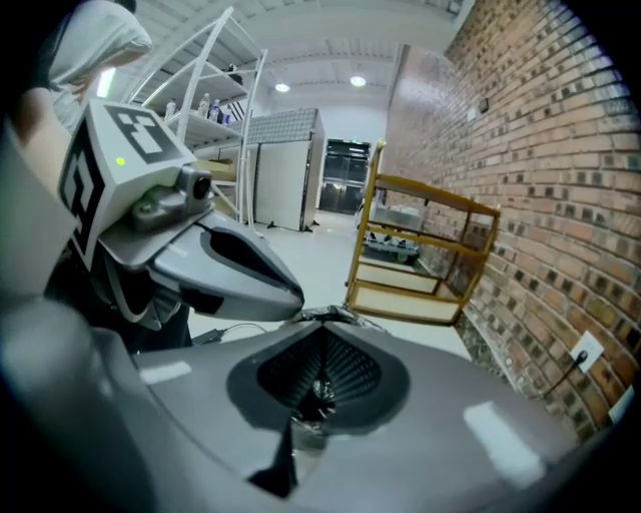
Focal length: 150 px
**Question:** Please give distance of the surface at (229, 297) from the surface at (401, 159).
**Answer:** Approximately 330.5 centimetres.

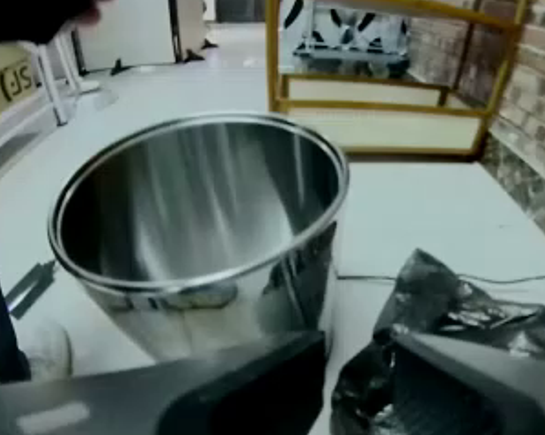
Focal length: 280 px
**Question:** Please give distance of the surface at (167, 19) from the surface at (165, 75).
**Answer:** Approximately 43.5 centimetres.

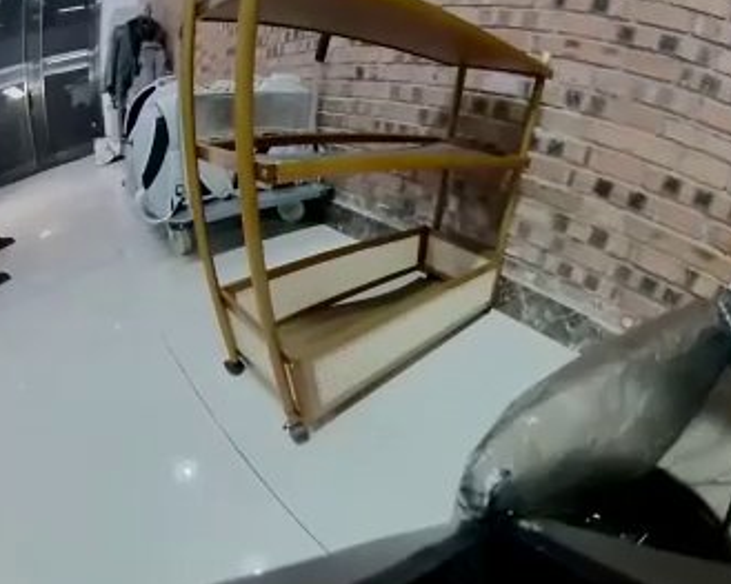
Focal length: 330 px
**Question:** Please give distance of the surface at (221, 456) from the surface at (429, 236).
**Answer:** Approximately 79.8 centimetres.

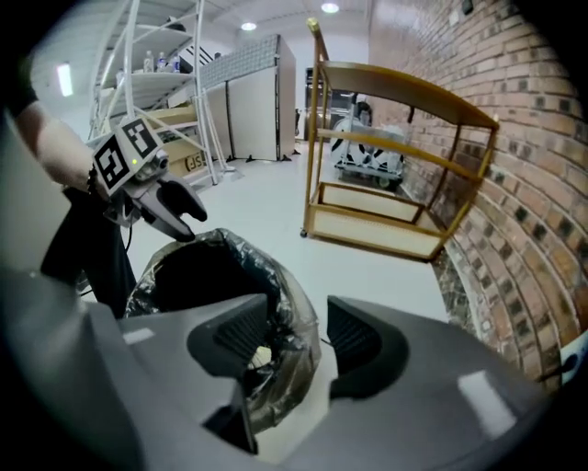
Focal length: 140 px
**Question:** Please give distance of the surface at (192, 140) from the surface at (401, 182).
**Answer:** Approximately 180.7 centimetres.

